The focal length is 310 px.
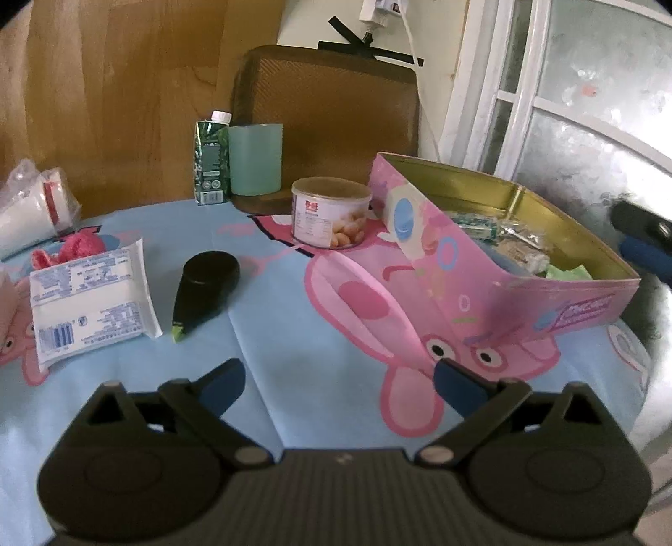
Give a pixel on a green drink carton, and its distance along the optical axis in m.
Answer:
(212,158), 0.370 m

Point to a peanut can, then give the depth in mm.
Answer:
(330, 212), 296 mm

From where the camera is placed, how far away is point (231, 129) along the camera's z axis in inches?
14.34

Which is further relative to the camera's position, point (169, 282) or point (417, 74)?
point (417, 74)

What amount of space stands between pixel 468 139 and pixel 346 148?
31.7 cm

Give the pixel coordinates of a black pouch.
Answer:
(206, 290)

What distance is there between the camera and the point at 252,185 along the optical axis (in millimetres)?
406

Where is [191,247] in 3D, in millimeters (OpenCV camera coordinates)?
(-154, -41, 286)

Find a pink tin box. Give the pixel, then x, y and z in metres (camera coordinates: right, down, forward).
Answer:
(483, 290), at (0.101, 0.002, 0.210)

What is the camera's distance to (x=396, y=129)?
53.7cm

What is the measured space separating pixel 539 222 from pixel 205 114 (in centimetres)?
57.8

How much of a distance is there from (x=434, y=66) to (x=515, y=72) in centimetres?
17.7

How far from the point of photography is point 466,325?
0.750 ft

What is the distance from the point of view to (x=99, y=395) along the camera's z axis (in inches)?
2.79

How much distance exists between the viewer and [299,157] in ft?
1.588

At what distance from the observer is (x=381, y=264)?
293mm

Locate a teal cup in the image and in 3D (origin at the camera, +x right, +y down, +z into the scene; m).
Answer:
(256, 160), at (-0.120, -0.176, 0.393)

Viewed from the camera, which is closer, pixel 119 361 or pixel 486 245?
pixel 119 361

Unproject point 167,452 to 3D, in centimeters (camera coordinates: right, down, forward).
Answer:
(-3.9, 3.6, 5.3)

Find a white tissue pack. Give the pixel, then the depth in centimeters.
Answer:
[90,303], 16.1 centimeters

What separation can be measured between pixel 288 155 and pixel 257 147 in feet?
0.318

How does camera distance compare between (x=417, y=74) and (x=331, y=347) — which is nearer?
(x=331, y=347)

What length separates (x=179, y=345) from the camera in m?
0.186
